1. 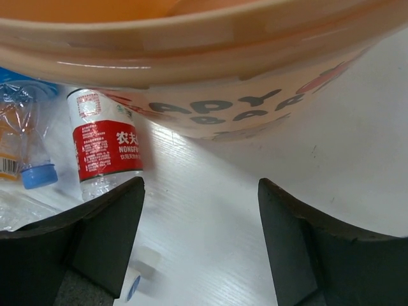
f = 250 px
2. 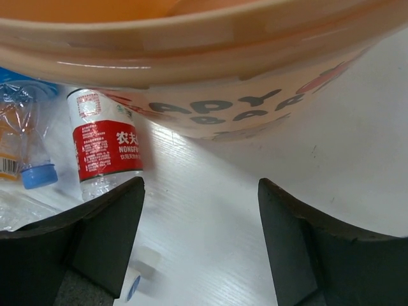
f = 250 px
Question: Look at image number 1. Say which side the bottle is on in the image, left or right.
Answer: left

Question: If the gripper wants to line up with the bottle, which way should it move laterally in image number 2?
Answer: left

